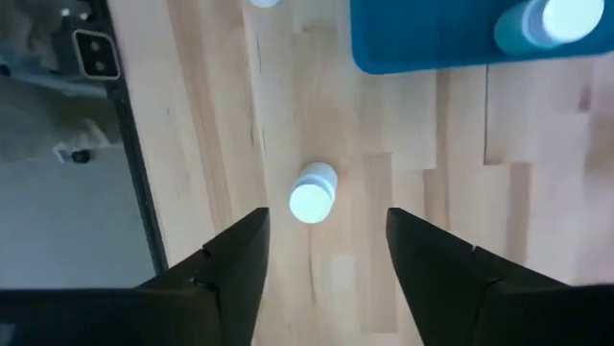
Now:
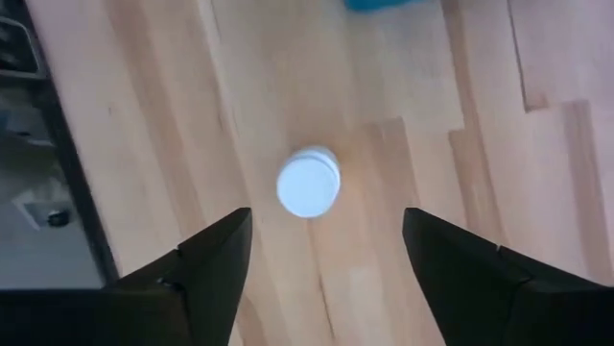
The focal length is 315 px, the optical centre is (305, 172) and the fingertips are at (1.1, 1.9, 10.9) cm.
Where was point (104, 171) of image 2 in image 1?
[159, 163]
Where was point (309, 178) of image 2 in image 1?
[313, 196]
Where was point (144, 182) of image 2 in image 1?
[188, 174]
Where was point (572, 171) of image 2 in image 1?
[510, 213]
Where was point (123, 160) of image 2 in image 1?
[174, 154]
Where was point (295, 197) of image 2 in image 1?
[301, 208]
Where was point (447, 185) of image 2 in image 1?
[416, 207]
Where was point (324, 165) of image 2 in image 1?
[324, 189]
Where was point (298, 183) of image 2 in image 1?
[305, 198]
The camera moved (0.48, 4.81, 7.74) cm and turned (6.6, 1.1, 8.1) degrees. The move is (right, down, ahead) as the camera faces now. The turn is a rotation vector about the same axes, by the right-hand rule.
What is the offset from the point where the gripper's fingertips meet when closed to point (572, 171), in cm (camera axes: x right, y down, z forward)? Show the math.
Match in image 1: (510, 213)
Lens distortion: small
Without the rotation = (510, 213) rotated by (-6.6, -1.1, -8.1) degrees = (511, 220)
Shift in x = 511 - 572 = -61 px
Pixels from centre = 511 - 305 = 206 px
Depth = (focal length * move right - pixels from centre * move ahead) / shift = (315 * 0.48 - 206 * 7.74) / (-61) = (151.2 - 1594.44) / (-61) = -1443.24 / (-61) = 23.7 cm
Right of the camera ~ 20.4 cm
Down from the camera ~ 0.0 cm
From the fingertips = (right, down, depth) - fingertips = (20.4, 0.0, 23.7) - (1.1, 1.9, 10.9) = (19.3, -1.9, 12.8) cm
Is that point where the fingertips would close? no
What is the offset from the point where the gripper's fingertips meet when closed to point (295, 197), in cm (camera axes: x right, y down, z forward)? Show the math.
Match in image 1: (301, 208)
Lens distortion: small
Without the rotation = (301, 208) rotated by (-6.6, -1.1, -8.1) degrees = (303, 246)
Shift in y = 246 - 197 = 49 px
Pixels from centre = 246 - 172 = 74 px
Depth = (focal length * move down - pixels from centre * move ahead) / shift = (315 * 4.81 - 74 * 7.74) / 49 = (1515.15 - 572.76) / 49 = 942.39 / 49 = 19.2 cm
Right of the camera = (x - centre x) * depth / focal length = (295 - 305) * 19.2 / 315 = -0.6 cm
Down from the camera = (y - centre y) * depth / focal length = (197 - 172) * 19.2 / 315 = 1.5 cm
From the fingertips = (right, down, depth) - fingertips = (-0.6, 1.5, 19.2) - (1.1, 1.9, 10.9) = (-1.7, -0.4, 8.3) cm
Is that point where the fingertips would close? no
